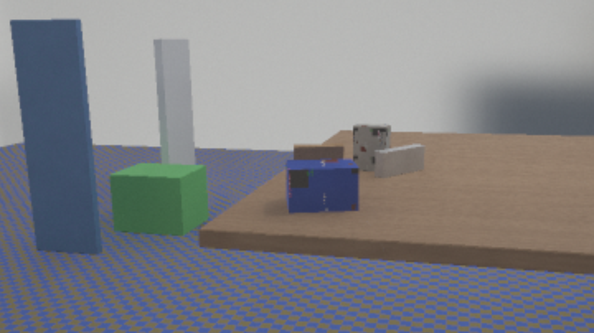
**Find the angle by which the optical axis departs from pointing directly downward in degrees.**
79

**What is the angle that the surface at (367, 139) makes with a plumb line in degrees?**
0

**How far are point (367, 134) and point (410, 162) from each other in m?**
0.11

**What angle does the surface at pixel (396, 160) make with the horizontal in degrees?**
89

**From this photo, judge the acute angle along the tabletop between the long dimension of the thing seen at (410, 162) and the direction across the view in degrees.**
40

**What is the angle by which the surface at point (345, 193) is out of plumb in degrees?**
0

